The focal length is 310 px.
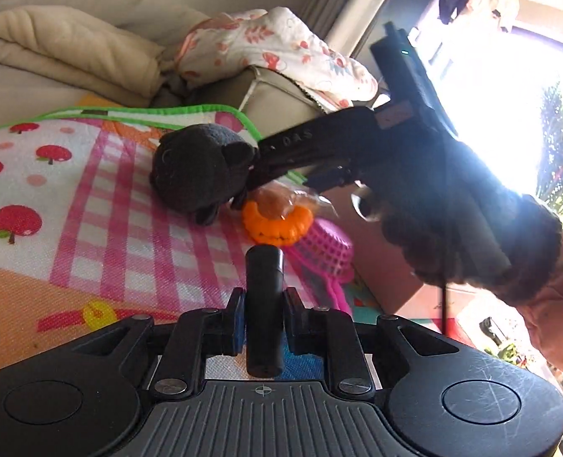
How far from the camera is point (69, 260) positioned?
0.134 metres

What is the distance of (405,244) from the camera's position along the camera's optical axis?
0.204 meters

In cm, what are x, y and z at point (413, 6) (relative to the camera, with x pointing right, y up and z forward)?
(52.0, 83.7, 88.7)

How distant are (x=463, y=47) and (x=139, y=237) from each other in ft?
7.346

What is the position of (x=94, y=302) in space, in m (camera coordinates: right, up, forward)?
(-0.089, -0.036, 0.128)

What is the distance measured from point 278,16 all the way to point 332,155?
0.446 meters

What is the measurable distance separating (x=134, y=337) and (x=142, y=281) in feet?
0.297

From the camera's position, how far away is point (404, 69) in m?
0.170

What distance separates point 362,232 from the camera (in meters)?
0.340

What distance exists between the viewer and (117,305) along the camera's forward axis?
0.136 meters

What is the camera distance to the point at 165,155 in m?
0.203

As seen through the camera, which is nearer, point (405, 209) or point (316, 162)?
point (405, 209)

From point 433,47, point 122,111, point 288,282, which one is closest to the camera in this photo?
point 288,282

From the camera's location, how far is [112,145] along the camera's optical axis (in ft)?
0.807

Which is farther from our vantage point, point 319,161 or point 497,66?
point 497,66

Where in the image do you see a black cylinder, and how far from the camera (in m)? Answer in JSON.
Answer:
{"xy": [263, 304], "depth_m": 0.122}

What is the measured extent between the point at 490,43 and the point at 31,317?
252.6cm

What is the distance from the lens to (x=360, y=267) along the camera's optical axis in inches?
13.00
